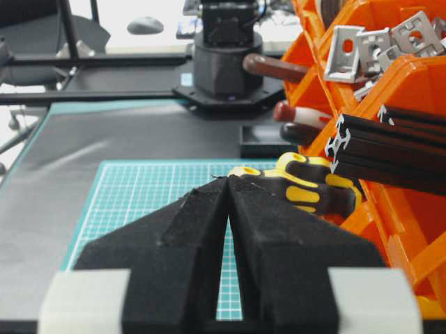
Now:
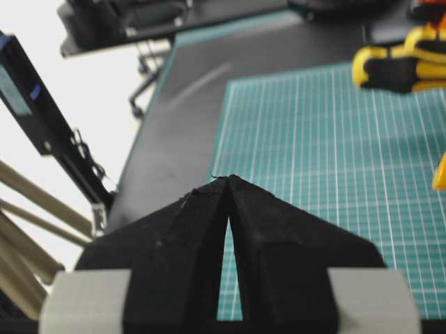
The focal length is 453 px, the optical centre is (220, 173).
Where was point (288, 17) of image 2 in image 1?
[172, 105]
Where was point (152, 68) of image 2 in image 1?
[23, 127]
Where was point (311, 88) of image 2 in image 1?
[186, 178]
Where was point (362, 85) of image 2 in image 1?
hidden
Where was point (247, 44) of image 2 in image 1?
[128, 124]
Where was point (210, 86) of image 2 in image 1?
[82, 162]
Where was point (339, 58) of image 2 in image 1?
[216, 154]
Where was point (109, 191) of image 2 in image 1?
out of view
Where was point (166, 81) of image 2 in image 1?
[33, 149]
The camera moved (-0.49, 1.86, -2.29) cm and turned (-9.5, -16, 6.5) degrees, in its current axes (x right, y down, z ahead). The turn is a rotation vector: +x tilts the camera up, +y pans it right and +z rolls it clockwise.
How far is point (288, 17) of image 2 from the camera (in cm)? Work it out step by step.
In image 1: (172, 105)
Lens distortion: small
Corrected for the turn = (172, 105) rotated by (9.5, 16, -6.5) degrees = (288, 23)
Parallax in y = 23 - 17 = 6 px, too small to triangulate
Depth by eye ≈ 74.6 cm
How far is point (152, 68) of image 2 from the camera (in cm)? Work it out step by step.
In image 1: (23, 127)
Lens distortion: small
Corrected for the turn = (23, 127) rotated by (9.5, 16, -6.5) degrees = (149, 70)
Parallax in x = 149 - 152 = -3 px, too small to triangulate
Depth by eye ≈ 213.8 cm
